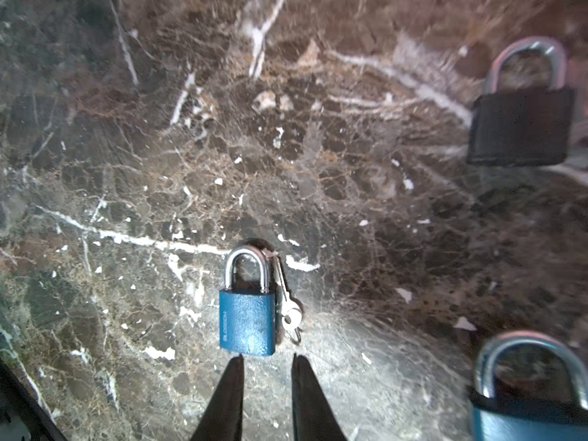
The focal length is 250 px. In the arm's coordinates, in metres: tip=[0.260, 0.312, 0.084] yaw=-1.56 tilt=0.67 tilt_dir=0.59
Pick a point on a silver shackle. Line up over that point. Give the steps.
Silver shackle: pixel (512, 339)
Where the gripper would land: (304, 324)
Error right in the image: about 0.095 m
Error up in the image: about 0.006 m, after correcting for the viewing angle (in raw pixels, the point is below the landing spot)
Image right, in the arm's axes = (cos(yaw), sin(yaw)) = (cos(-1.56), sin(-1.56)) = (0.011, -1.000)
Image up, in the arm's axes = (-sin(yaw), cos(yaw)) = (1.000, 0.011)
Move = error right * image right + error up * image up = 0.095 * (0.011, -1.000) + 0.006 * (1.000, 0.011) = (0.007, -0.095) m
Target = tip + move = (0.260, 0.312) + (0.007, -0.095) = (0.267, 0.217) m
Length of the move = sqrt(0.007^2 + (-0.095)^2) = 0.095 m
Lined up before moving (within 0.02 m)? 0.095 >= 0.02, so no
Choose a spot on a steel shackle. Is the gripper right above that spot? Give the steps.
Steel shackle: pixel (544, 45)
Where the gripper would land: (304, 324)
Error right in the image: about 0.111 m
Error up in the image: about 0.126 m
Image right, in the arm's axes = (cos(yaw), sin(yaw)) = (cos(-1.56), sin(-1.56)) = (0.011, -1.000)
Image up, in the arm's axes = (-sin(yaw), cos(yaw)) = (1.000, 0.011)
Move = error right * image right + error up * image up = 0.111 * (0.011, -1.000) + 0.126 * (1.000, 0.011) = (0.127, -0.110) m
Target = tip + move = (0.260, 0.312) + (0.127, -0.110) = (0.387, 0.202) m
Length of the move = sqrt(0.127^2 + (-0.110)^2) = 0.168 m
Lined up (within 0.02 m)? 0.168 >= 0.02, so no
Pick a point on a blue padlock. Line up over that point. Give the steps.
Blue padlock: pixel (507, 418)
Where the gripper would land: (304, 324)
Error right in the image: about 0.090 m
Error up in the image: about -0.023 m
Image right, in the arm's axes = (cos(yaw), sin(yaw)) = (cos(-1.56), sin(-1.56)) = (0.011, -1.000)
Image up, in the arm's axes = (-sin(yaw), cos(yaw)) = (1.000, 0.011)
Move = error right * image right + error up * image up = 0.090 * (0.011, -1.000) + (-0.023) * (1.000, 0.011) = (-0.022, -0.090) m
Target = tip + move = (0.260, 0.312) + (-0.022, -0.090) = (0.238, 0.222) m
Length of the move = sqrt((-0.022)^2 + (-0.090)^2) = 0.093 m
Lined up before moving (within 0.02 m)? 0.093 >= 0.02, so no
